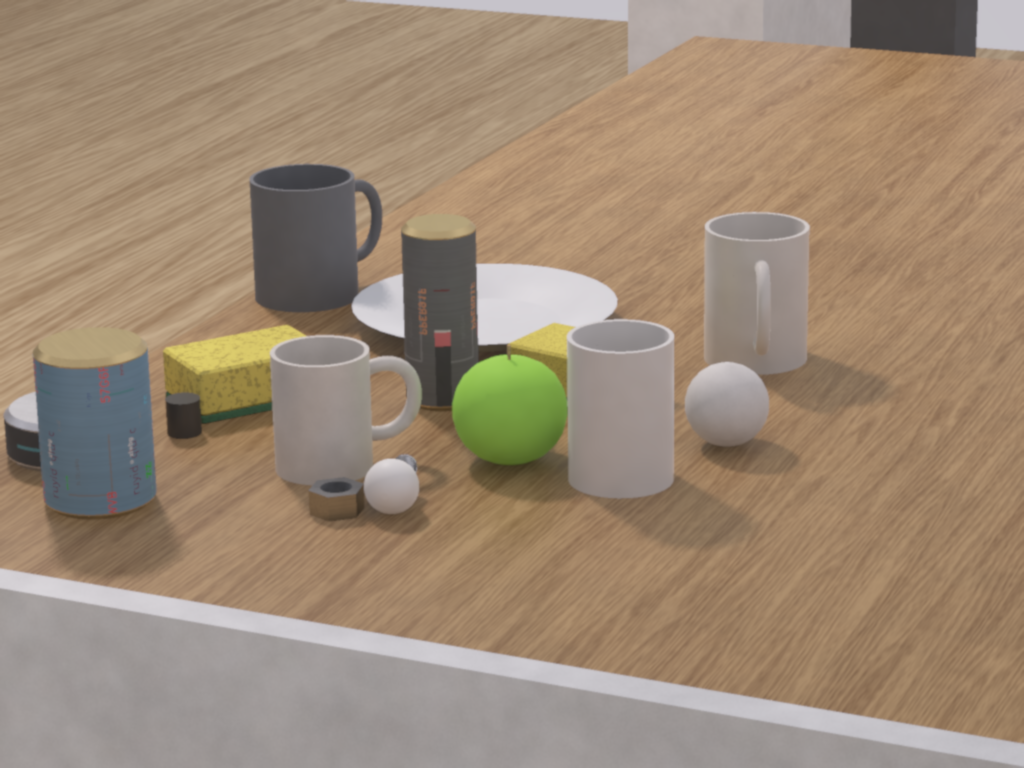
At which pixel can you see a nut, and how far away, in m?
[336,499], 1.817 m

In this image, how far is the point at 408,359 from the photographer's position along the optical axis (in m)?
2.01

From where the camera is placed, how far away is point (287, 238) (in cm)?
222.1

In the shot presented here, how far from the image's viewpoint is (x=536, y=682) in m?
1.23

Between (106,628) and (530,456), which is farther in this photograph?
(530,456)

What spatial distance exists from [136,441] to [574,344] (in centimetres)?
29.1

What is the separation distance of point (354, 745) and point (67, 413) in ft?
1.92

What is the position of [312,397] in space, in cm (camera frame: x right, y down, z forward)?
(-13.2, 0.9, 186.1)

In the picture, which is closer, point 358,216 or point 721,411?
point 721,411

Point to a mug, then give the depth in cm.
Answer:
(620,408), 183.1 cm

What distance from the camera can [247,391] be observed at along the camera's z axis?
2008 mm

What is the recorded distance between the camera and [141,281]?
485.9 centimetres

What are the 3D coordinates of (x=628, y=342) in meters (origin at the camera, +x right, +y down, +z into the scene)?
(0.078, -0.028, 1.886)

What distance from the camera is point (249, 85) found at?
6.24 m

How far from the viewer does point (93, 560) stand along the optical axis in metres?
1.77

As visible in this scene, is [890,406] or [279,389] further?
[890,406]

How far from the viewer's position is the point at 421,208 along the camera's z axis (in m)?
2.52

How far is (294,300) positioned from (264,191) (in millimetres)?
90

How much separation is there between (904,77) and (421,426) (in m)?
1.15
